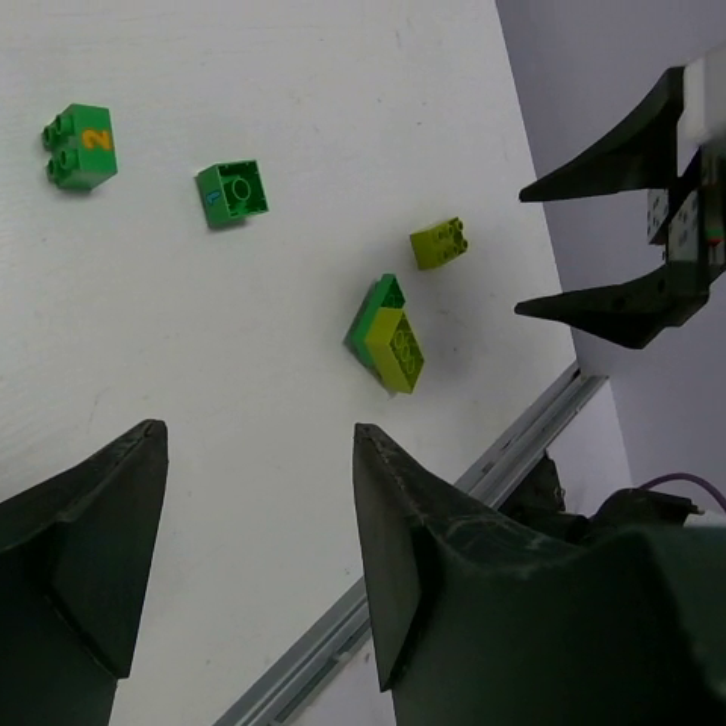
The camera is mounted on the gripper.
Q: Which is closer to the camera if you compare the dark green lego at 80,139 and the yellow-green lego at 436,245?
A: The dark green lego is closer.
